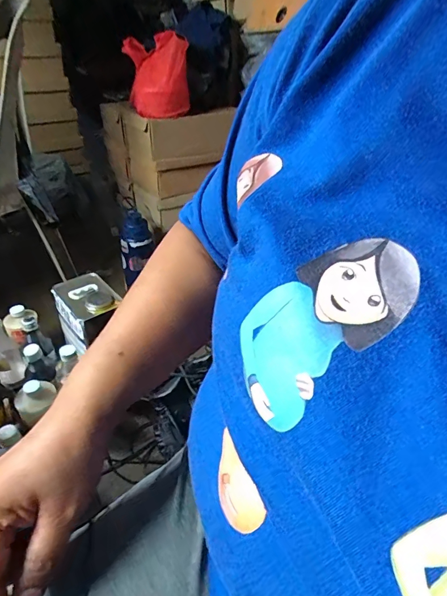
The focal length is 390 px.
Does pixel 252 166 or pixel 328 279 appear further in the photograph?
pixel 252 166

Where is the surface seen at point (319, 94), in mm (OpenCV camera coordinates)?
(47, -99, 189)

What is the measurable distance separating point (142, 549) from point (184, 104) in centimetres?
102.0

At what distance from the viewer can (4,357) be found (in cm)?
85.4

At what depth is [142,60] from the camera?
976 mm

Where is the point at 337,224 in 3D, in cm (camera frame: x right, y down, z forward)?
(5.0, -3.2, 17.1)

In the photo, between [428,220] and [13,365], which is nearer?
[428,220]

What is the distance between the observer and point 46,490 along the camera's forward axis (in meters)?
0.235

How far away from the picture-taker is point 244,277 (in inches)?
7.30

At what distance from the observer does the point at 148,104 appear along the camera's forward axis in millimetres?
961

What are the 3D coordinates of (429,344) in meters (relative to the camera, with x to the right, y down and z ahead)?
(0.072, 0.016, 0.134)

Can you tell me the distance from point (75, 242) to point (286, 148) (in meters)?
1.424

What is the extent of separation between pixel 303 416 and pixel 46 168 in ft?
5.781

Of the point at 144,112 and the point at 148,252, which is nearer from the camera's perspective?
the point at 144,112

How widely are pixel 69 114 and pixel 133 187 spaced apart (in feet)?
2.944

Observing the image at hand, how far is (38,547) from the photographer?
0.229 meters

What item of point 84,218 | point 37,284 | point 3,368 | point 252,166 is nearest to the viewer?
point 252,166

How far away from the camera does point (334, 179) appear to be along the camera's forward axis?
0.177 metres

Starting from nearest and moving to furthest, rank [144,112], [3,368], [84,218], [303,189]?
1. [303,189]
2. [3,368]
3. [144,112]
4. [84,218]

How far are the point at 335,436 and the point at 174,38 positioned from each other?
1074 millimetres

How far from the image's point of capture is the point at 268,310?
16.5cm

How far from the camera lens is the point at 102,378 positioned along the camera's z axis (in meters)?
0.279

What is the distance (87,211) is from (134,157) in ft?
1.450
